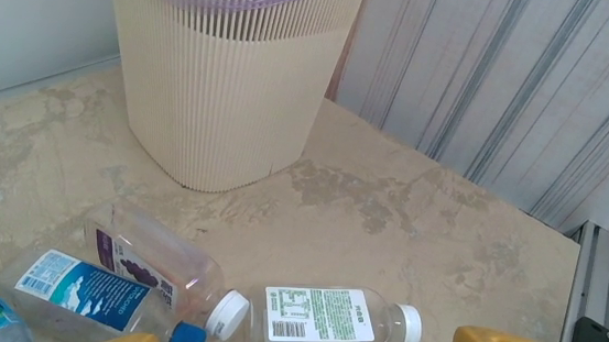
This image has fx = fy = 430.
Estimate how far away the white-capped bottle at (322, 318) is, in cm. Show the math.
True span: about 15.7 cm
Endpoints: (250, 308), (421, 332)
Span in the image = sqrt((421 - 250)^2 + (332 - 308)^2) = 173 px
Distance = focal length * true span / span in the image = 430 * 15.7 / 173 = 39.0 cm
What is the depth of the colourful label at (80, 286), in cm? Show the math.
True span: about 8.9 cm
Endpoints: (31, 267), (135, 309)
Span in the image = sqrt((135 - 31)^2 + (309 - 267)^2) = 112 px
Distance = focal length * true span / span in the image = 430 * 8.9 / 112 = 34.2 cm
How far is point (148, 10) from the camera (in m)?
0.393
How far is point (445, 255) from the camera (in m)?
0.524
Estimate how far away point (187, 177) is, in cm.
49.5
